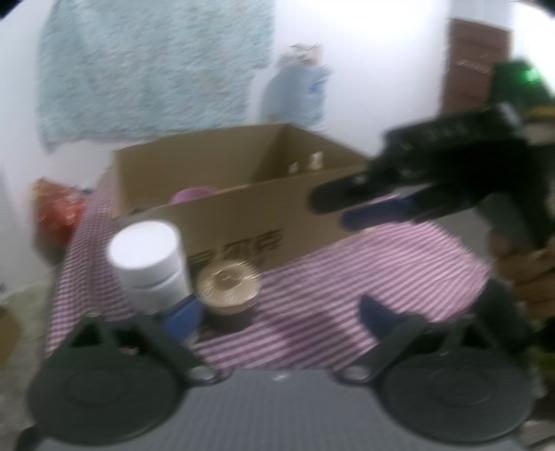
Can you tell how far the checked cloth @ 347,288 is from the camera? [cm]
32.3 centimeters

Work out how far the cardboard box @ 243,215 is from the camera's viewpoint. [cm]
25.4 centimeters

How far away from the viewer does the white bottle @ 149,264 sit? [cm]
14.1 centimeters

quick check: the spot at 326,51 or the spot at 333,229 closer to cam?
the spot at 333,229

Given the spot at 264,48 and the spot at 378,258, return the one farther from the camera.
the spot at 264,48

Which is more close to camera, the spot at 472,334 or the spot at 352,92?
the spot at 472,334

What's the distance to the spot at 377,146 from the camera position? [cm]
226.6 centimeters

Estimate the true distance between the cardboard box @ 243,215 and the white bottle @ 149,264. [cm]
12.7 centimeters

